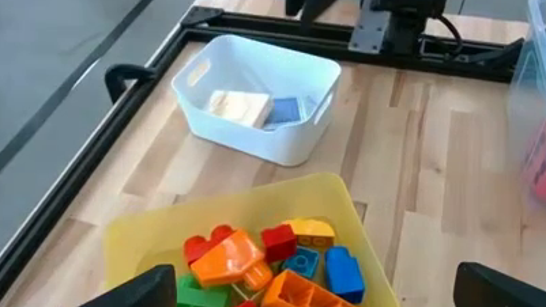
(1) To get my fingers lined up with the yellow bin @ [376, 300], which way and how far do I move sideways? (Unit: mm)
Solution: 83 mm right, approximately.
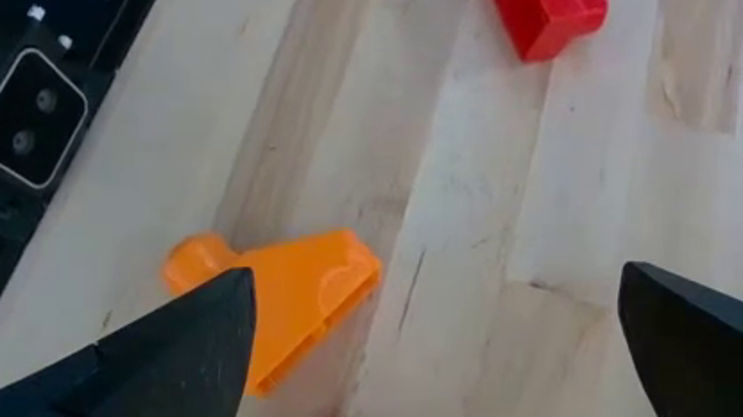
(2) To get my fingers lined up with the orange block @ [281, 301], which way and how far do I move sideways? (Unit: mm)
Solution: 49 mm left, approximately.
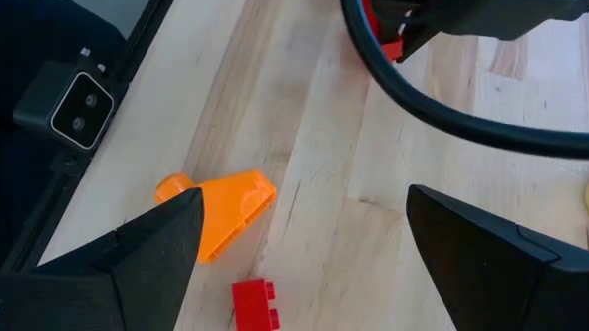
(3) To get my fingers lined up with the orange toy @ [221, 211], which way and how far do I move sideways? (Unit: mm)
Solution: 48 mm left, approximately.
